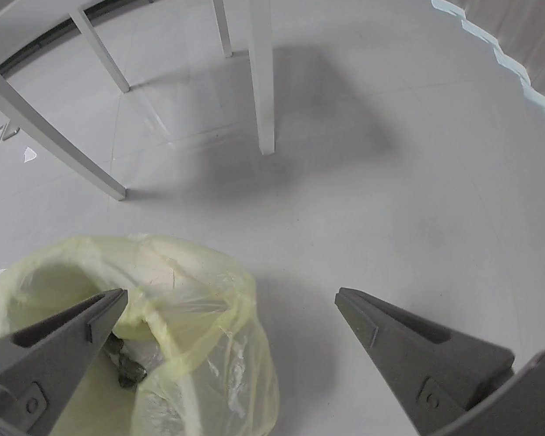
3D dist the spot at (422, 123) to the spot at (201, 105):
538 mm
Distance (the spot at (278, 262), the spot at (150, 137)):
403 mm
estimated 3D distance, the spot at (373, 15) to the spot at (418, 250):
845 mm
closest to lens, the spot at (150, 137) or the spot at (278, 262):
the spot at (278, 262)
